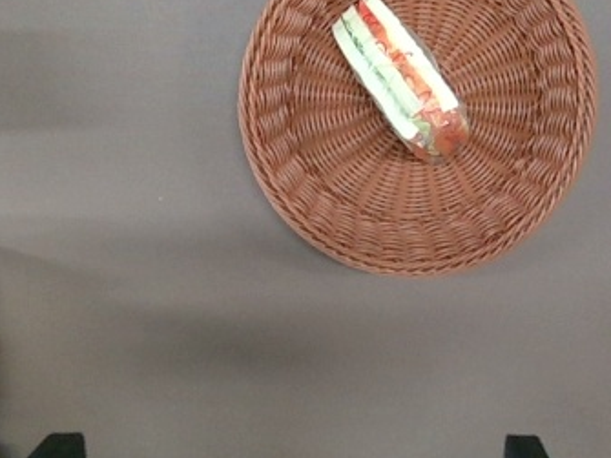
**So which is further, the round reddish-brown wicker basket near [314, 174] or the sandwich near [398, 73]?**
The round reddish-brown wicker basket

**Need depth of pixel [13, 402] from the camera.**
71.5 centimeters

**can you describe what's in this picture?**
a round reddish-brown woven basket sits on a plain gray surface with a wrapped sandwich-like item inside it, and two dark gripper tips show at the bottom edge.

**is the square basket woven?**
it's woven, but it's round, not square

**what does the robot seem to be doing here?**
maybe picking or placing the wrapped food

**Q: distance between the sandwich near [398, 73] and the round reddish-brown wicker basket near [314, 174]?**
14.0 centimeters

